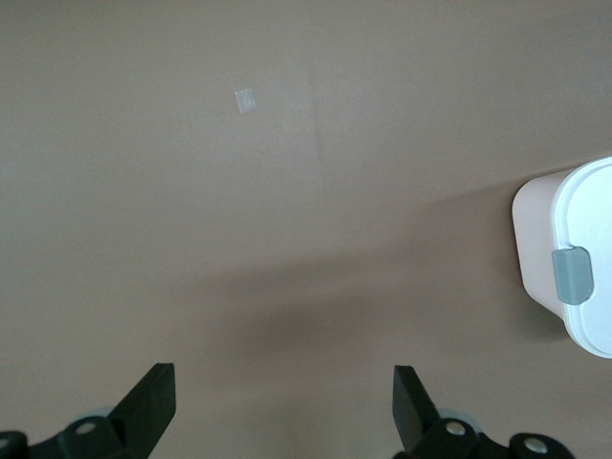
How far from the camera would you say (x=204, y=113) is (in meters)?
0.517

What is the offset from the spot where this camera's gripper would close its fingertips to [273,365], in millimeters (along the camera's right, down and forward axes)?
(-45, 146, 418)

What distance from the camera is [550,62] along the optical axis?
51.9 centimetres

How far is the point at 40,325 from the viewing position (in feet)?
1.838

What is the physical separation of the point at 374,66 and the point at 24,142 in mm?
502

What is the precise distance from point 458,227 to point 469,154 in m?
0.107

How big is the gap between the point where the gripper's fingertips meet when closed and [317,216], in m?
0.391

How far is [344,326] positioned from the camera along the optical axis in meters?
0.574

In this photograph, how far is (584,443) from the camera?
62.1cm

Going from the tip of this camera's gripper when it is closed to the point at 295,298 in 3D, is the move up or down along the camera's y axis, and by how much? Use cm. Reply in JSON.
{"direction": "down", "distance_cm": 3.7}

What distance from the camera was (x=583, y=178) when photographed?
1.332 feet

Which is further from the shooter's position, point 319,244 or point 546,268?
point 319,244

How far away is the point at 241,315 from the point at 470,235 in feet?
1.207

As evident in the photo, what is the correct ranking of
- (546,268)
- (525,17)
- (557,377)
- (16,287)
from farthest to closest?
(557,377), (16,287), (525,17), (546,268)

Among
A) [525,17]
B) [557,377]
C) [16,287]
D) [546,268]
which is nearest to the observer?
[546,268]

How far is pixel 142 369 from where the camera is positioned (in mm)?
576

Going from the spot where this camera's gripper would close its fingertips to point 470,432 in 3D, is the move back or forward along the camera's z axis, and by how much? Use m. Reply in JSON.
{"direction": "back", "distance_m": 0.061}

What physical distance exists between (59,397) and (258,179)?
0.467m

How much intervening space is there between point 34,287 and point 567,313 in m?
0.723

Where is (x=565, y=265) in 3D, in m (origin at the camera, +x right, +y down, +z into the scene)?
(0.292, 0.036, 0.417)

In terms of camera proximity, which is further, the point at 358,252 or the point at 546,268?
the point at 358,252

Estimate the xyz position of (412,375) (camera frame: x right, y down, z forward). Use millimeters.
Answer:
(39, 53, 138)

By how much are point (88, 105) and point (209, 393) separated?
18.24 inches

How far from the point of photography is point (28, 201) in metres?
0.530

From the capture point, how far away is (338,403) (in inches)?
23.44

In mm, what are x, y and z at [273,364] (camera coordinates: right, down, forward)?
(-55, 206, 582)

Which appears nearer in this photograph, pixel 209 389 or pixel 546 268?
pixel 546 268
